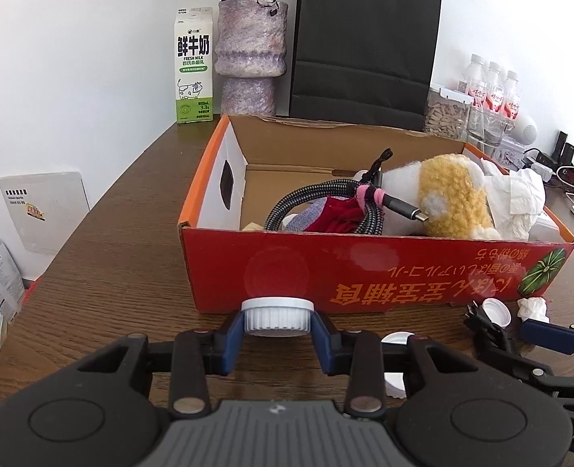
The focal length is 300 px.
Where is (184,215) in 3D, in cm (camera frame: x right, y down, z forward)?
(-5.5, -1.0, 15.6)

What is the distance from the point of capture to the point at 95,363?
0.07m

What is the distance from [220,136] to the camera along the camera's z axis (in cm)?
27.0

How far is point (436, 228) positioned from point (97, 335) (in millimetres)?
254

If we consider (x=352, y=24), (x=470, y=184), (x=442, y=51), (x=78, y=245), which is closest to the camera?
(x=470, y=184)

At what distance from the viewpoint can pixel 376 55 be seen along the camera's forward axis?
0.46 m

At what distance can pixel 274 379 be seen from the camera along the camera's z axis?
160mm

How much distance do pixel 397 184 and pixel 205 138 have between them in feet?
1.17

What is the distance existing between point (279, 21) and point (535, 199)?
47.4 centimetres

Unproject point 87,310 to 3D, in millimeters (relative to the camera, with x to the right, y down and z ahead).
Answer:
(-147, 56, 182)

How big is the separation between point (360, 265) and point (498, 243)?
10.0cm

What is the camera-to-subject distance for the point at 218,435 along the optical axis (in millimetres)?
48

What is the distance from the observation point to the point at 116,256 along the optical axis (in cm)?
23.2

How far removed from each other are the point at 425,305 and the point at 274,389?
0.12 meters

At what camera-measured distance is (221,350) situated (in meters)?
0.10

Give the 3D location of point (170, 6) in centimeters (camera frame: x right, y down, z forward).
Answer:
(-24.2, -48.7, 47.4)

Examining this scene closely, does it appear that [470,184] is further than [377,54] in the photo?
No

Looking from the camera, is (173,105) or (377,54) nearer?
(377,54)

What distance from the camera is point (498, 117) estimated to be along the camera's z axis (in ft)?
1.84

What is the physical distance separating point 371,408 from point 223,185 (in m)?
0.21

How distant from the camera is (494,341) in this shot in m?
0.17

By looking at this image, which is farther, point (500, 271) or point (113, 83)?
point (113, 83)

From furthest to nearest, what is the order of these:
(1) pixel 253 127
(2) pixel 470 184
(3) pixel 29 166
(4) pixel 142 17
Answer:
(3) pixel 29 166
(4) pixel 142 17
(1) pixel 253 127
(2) pixel 470 184
